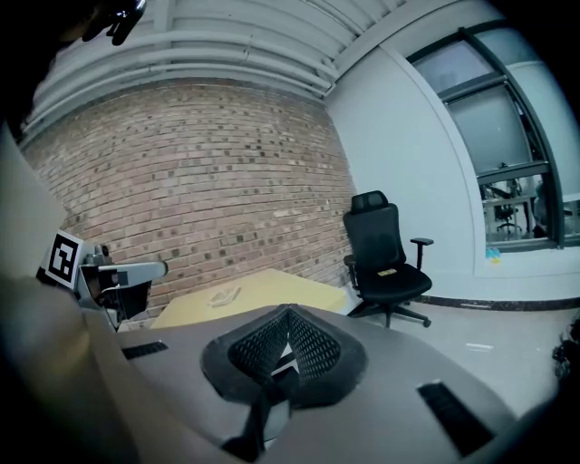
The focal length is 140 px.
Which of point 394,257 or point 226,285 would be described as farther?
point 394,257

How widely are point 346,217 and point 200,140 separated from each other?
1349 millimetres

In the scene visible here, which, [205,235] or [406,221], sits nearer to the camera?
[205,235]

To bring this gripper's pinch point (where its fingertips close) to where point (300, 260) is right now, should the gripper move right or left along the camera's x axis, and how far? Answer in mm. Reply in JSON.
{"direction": "right", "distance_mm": 79}

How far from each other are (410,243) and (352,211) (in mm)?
635

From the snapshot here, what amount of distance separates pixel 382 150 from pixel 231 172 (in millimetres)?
1387

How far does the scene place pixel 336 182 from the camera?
128.9 centimetres

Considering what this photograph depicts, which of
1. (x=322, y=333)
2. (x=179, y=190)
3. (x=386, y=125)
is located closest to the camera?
(x=322, y=333)

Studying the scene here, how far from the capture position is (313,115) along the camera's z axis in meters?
1.253

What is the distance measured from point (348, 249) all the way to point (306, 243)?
510 mm

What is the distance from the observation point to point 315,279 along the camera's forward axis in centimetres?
105.9

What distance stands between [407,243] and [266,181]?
1.364 metres

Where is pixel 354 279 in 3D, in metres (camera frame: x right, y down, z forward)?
(0.521, 0.348, 1.027)

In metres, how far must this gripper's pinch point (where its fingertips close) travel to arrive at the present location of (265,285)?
0.514

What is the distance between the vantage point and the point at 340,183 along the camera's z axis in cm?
131.7

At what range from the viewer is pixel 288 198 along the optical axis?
99.9cm

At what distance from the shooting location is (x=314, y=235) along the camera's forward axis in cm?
109.1

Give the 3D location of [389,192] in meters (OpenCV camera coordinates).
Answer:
(0.962, -0.432, 1.134)

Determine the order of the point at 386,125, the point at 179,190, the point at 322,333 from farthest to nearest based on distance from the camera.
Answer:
the point at 386,125 > the point at 179,190 > the point at 322,333

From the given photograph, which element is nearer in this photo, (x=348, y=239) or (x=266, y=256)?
(x=266, y=256)

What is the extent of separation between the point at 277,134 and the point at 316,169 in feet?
1.521

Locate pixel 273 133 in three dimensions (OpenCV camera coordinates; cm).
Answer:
(-14.5, -86.1, 97.9)

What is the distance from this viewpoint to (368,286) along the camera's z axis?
88.6 centimetres

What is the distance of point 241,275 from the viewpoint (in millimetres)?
793

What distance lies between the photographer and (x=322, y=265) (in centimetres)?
110.3

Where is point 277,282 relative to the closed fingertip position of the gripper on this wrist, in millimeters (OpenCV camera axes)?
(-50, 149, 480)

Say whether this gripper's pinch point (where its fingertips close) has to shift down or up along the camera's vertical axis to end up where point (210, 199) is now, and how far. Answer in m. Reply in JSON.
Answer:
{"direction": "up", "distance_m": 0.273}
